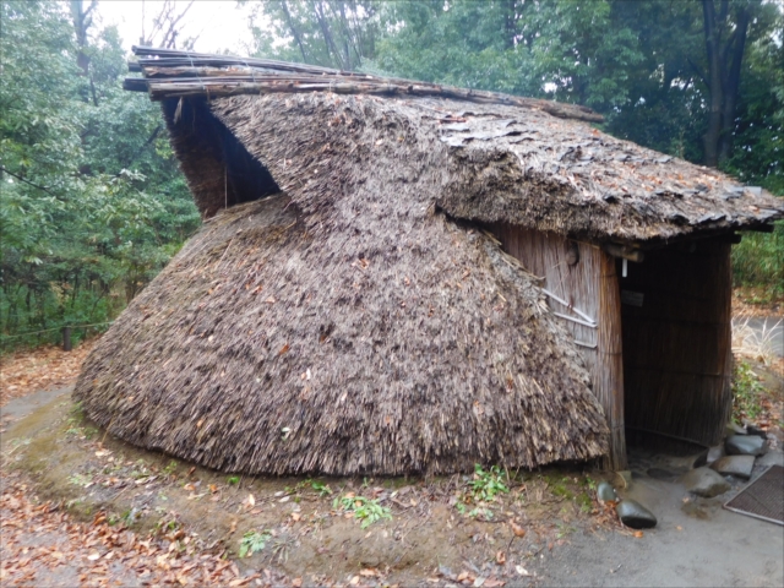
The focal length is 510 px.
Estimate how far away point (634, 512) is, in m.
4.15
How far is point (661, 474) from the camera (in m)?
5.22
